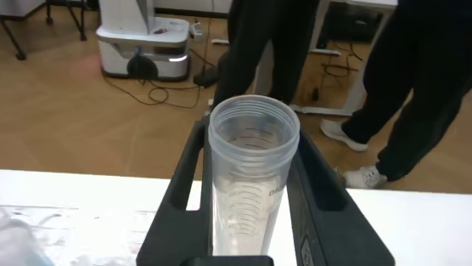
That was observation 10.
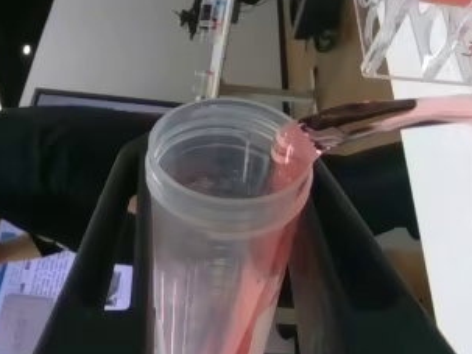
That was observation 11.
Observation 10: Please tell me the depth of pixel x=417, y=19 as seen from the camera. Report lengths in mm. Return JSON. {"estimate_mm": 963}
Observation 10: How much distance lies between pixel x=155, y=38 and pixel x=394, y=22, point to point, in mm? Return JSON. {"estimate_mm": 1293}
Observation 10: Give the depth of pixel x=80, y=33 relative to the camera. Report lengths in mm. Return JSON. {"estimate_mm": 2294}
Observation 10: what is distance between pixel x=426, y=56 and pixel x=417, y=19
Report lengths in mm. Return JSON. {"estimate_mm": 131}
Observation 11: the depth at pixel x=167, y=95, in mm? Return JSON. {"estimate_mm": 3842}
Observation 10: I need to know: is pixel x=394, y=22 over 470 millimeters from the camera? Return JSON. {"estimate": true}
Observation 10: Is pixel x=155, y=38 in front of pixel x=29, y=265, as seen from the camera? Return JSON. {"estimate": false}
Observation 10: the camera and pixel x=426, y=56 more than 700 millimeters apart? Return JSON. {"estimate": true}
